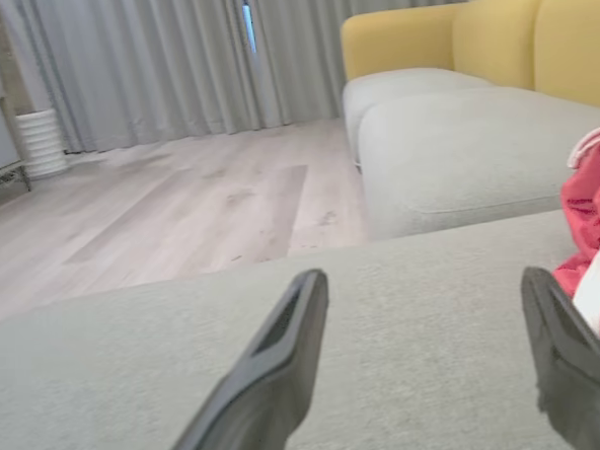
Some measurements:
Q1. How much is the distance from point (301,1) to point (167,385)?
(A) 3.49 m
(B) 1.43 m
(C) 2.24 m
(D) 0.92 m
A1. A

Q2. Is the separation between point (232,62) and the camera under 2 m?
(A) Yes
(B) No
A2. B

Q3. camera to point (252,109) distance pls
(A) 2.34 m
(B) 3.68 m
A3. B

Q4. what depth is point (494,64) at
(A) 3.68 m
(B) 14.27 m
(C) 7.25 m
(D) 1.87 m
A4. D

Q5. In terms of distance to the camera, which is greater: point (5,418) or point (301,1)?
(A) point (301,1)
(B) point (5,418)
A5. A

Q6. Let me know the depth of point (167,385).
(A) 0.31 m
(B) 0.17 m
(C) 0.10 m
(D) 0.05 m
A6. A

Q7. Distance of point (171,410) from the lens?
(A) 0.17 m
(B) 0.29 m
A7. B

